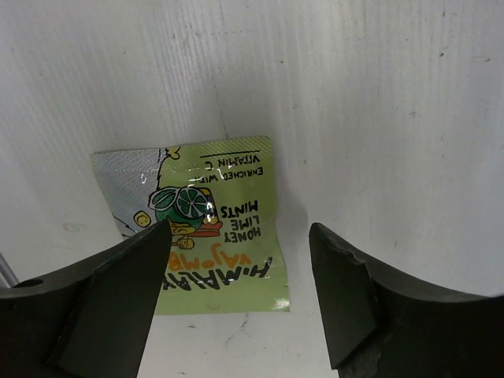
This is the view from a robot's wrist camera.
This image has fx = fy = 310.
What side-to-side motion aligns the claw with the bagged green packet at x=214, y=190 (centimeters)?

Left: 1.2 cm.

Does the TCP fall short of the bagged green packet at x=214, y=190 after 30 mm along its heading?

Nope.

